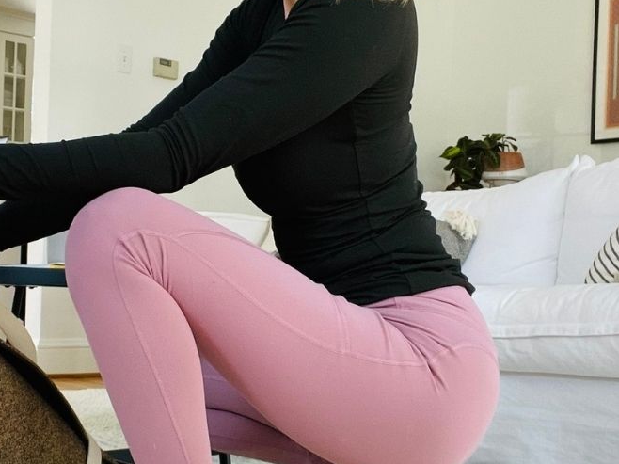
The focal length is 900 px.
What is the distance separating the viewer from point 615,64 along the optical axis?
4690 millimetres

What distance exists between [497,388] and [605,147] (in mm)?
3887

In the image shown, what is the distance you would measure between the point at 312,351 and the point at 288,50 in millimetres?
318

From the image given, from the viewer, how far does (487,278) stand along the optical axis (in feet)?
10.1

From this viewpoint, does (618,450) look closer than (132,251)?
No

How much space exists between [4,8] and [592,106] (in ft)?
14.5

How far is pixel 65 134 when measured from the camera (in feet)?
12.5

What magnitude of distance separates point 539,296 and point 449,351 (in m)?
1.17

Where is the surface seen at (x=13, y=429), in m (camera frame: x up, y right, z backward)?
(-0.22, -0.33, -0.97)

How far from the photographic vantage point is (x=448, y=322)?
105 cm

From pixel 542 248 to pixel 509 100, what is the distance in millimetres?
2256

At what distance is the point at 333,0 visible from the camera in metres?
1.00

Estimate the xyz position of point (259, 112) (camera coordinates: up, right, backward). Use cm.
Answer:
(12, -5, -92)

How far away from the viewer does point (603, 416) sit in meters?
1.94

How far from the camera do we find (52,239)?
345 centimetres

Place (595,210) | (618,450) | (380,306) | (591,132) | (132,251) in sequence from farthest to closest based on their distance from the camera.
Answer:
(591,132), (595,210), (618,450), (380,306), (132,251)

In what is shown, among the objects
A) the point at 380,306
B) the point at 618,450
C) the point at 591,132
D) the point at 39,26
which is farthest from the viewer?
the point at 591,132

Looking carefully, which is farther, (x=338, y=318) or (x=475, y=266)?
(x=475, y=266)

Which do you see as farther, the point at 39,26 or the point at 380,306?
the point at 39,26

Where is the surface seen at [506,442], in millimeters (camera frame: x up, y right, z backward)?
(-479, 443, -2078)

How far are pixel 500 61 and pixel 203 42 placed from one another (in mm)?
1811

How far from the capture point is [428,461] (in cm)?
107

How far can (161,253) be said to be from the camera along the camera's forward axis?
88cm
